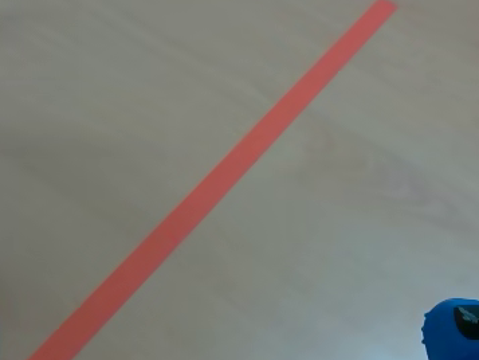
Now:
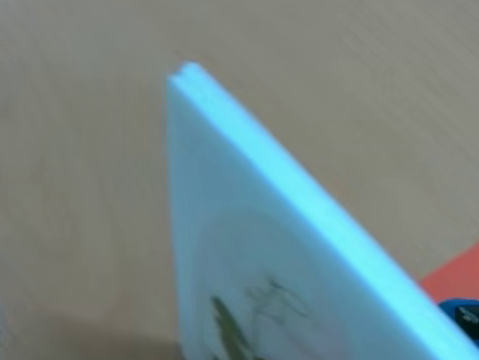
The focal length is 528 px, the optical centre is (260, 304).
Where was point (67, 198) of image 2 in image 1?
out of view
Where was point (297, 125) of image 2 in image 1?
[68, 165]
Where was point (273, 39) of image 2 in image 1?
[40, 114]
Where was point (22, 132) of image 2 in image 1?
out of view
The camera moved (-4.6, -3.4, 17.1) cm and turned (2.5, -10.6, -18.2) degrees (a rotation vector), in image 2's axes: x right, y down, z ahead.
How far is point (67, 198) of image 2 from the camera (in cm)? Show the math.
Same point in image 1: out of view, so can't triangulate
Estimated depth: about 19.1 cm
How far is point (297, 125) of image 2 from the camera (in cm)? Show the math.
Same point in image 1: (68, 165)
Lens distortion: small
With the camera's turn undone = (68, 165) rotated by (-2.5, 10.6, 18.2) degrees = (219, 159)
Disparity in x = 219 - 297 = -78 px
Pixels from centre = 219 - 260 = -41 px
Depth = (focal length * move right - pixels from centre * move ahead) / disparity = (528 * (-4.6) - (-41) * 17.1) / (-78) = (-2428.8 - (-701.1)) / (-78) = -1727.7 / (-78) = 22.2 cm
